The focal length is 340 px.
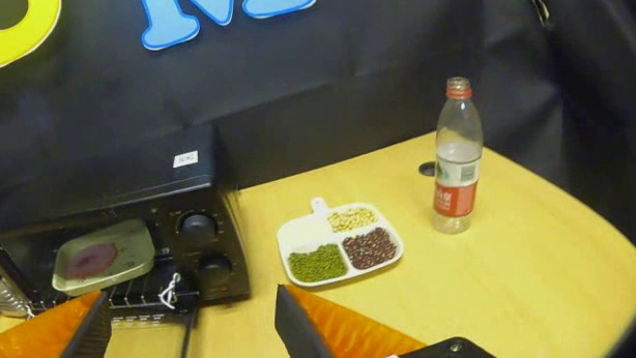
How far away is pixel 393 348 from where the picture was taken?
9.9 cm

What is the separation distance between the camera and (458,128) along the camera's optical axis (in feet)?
1.179

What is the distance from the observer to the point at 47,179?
0.394 metres

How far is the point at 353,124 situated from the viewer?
0.626 m

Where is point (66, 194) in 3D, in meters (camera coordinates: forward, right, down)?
(0.327, -0.310, 0.027)

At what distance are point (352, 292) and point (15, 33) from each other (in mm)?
707

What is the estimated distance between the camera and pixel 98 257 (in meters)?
0.343

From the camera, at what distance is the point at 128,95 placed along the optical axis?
0.465 meters

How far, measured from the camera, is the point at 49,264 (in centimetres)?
33.0

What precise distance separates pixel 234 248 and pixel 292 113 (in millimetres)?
322

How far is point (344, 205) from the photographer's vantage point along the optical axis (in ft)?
1.744

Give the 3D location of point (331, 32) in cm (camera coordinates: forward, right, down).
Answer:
(53.4, 4.4, -28.4)

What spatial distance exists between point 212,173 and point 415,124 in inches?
19.14

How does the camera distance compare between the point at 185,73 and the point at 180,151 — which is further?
the point at 185,73

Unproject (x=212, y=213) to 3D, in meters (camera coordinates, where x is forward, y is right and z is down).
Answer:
(0.313, -0.102, 0.040)

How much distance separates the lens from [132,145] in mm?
495

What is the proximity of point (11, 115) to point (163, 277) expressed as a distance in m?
0.462

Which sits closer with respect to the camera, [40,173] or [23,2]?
[23,2]

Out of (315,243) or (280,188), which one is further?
(280,188)

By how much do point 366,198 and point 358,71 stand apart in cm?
25.2

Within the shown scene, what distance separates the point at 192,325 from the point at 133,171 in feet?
0.768
